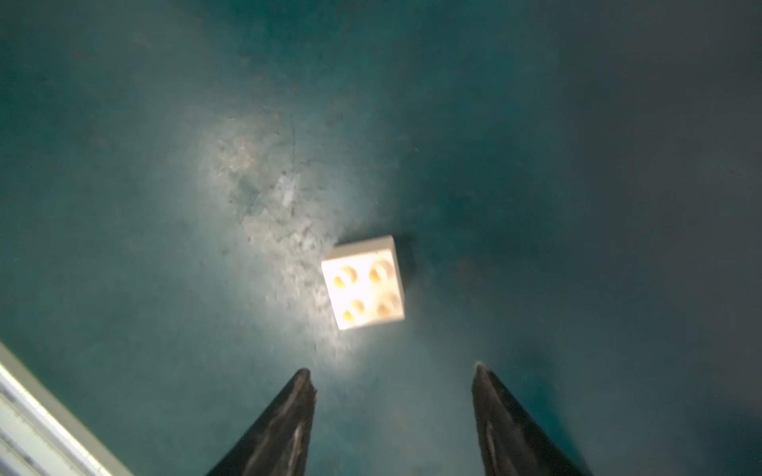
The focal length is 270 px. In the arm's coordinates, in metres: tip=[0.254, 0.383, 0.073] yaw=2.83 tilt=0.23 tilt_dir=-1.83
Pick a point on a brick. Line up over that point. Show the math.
Brick: at (363, 283)
Going straight down, the gripper lands at: (386, 308)
Offset right in the picture ≈ -0.011 m
Offset up in the picture ≈ 0.023 m
Picture right, in the arm's axes = (cos(yaw), sin(yaw)) = (cos(2.83), sin(2.83)) = (-0.952, 0.307)
Picture up, in the arm's axes = (-sin(yaw), cos(yaw)) = (-0.307, -0.952)
Move = offset right × picture right + offset up × picture up = -0.011 × (-0.952, 0.307) + 0.023 × (-0.307, -0.952) = (0.003, -0.025) m
Target = tip + move = (0.254, 0.383) + (0.003, -0.025) = (0.257, 0.358) m
Length of the move = √(0.003² + (-0.025)²) = 0.025 m
Lined up to begin with (within 0.02 m)? 0.025 ≥ 0.02, so no
